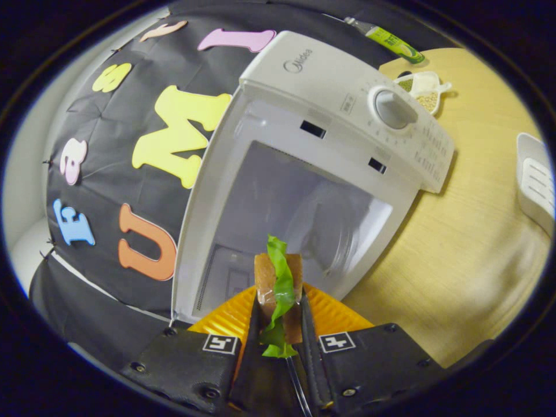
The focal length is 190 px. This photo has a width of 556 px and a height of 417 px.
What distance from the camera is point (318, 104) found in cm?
10.7

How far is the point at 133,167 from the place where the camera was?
0.496 meters

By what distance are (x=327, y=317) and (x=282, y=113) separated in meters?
0.160

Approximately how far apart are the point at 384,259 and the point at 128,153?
80.3 centimetres

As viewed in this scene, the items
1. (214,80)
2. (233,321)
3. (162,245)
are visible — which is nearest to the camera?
(233,321)

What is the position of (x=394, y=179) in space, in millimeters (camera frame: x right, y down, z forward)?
(124, -35, 167)

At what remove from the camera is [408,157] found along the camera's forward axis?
0.433 feet

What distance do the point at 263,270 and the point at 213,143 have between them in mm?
112

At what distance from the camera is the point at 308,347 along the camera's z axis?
0.063 metres

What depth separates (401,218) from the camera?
0.196 m

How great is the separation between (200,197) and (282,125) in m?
0.090

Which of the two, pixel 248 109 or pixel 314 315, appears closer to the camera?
pixel 314 315

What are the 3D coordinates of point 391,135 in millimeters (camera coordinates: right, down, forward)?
(93, -68, 121)

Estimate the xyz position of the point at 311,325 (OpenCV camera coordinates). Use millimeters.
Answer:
(19, 72, 81)

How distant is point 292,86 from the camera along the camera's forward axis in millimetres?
98

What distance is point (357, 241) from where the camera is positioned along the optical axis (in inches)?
8.96

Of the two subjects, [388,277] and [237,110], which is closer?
[237,110]

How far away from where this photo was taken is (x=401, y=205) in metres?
0.185

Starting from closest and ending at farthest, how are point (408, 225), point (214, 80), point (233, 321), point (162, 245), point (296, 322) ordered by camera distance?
point (233, 321)
point (296, 322)
point (408, 225)
point (214, 80)
point (162, 245)

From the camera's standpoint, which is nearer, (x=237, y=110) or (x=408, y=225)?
(x=237, y=110)

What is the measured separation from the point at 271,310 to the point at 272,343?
2.8 centimetres

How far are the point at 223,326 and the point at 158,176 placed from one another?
60.1 cm

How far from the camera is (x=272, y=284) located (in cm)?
12.1
